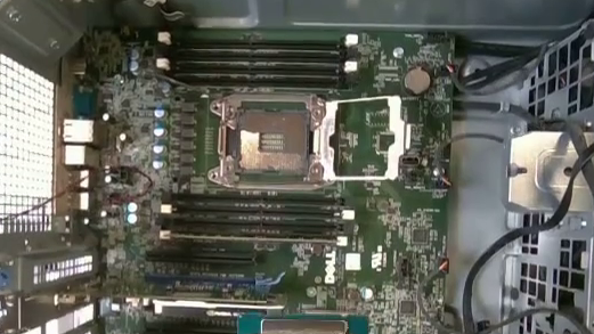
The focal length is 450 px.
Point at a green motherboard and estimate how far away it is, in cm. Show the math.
Position in the image: (273, 185)
Edge pixels: (97, 218), (446, 218)
Size in pixels = 446 - 97 = 349 px
Physical size ~ 28.6 cm
Depth = focal length * physical size / size in pixels = 450 * 28.6 / 349 = 36.9 cm
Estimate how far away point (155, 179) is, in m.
0.372
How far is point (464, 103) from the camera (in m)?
0.376
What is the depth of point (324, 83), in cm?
36.1
